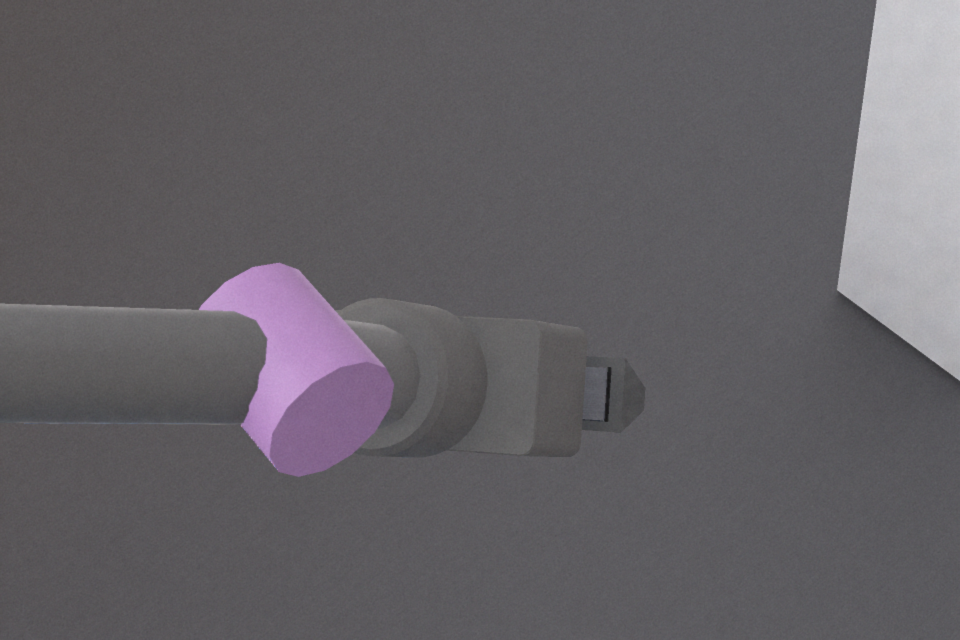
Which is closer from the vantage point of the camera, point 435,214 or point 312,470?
point 312,470

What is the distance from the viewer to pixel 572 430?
1010 mm

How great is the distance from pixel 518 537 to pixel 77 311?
53.94 inches

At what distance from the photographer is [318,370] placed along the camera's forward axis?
0.85 meters

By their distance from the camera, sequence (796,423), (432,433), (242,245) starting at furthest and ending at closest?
(242,245), (796,423), (432,433)

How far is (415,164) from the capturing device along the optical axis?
248.4 cm

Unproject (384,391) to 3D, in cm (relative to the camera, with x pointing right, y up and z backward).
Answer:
(-3.5, -2.6, -88.3)

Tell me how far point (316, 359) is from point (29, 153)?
171.0 centimetres

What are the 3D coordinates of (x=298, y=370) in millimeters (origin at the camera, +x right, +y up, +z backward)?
(-65, -18, -856)

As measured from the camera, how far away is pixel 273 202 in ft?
8.05

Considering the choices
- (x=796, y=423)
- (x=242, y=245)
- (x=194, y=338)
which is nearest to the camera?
(x=194, y=338)

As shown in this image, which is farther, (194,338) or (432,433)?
(432,433)

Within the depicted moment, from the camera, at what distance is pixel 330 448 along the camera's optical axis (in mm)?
886

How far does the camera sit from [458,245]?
2.41m

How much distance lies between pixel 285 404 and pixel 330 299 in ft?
4.99

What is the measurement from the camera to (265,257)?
240.8 cm

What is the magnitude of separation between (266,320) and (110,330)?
0.06 metres

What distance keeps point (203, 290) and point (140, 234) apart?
10.3 centimetres

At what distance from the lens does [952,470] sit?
7.284 feet

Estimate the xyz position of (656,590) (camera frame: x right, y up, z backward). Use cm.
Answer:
(15.8, -24.1, -214.5)

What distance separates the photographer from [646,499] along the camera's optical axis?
7.246ft

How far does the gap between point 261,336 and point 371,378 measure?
0.04 meters

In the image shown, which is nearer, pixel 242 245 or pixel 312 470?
pixel 312 470
